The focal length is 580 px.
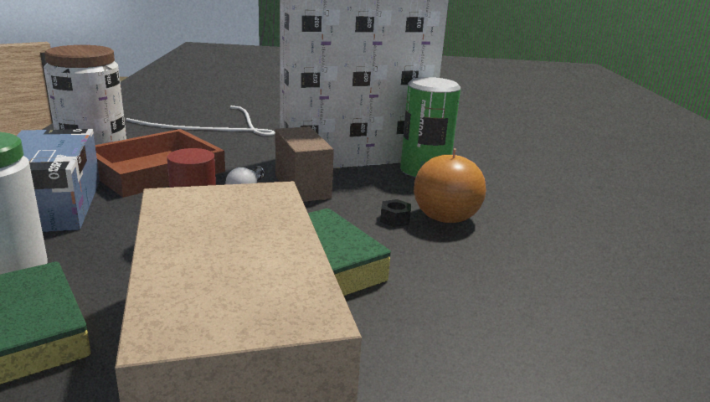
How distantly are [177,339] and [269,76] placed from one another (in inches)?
40.37

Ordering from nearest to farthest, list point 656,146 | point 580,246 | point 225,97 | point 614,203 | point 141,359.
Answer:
point 141,359, point 580,246, point 614,203, point 656,146, point 225,97

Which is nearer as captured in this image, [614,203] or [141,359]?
[141,359]

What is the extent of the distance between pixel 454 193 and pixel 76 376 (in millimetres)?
378

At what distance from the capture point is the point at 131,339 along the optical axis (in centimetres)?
29.0

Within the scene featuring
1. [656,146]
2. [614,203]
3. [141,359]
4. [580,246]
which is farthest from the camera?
[656,146]

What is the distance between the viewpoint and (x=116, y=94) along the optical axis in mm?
751

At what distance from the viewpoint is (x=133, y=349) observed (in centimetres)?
28.3

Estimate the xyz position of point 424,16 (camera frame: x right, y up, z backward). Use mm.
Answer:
(88, 233, -728)

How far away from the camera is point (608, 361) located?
0.437 metres

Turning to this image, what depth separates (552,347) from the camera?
44.8 cm

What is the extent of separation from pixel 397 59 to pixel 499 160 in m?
0.220

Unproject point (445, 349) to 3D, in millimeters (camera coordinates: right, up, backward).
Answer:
(69, -113, -439)

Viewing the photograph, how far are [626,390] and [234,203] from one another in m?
0.315

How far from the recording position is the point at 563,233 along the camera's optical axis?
632mm

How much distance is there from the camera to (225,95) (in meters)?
1.086

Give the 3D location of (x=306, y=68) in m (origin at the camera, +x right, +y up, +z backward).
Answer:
(-0.060, 0.162, -0.705)

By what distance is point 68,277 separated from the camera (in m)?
0.500

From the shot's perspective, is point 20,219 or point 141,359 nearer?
point 141,359

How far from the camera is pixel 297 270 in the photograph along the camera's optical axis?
35.9cm

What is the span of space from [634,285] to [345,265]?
0.905ft

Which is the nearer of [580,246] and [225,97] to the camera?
[580,246]

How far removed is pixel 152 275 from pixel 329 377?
123mm
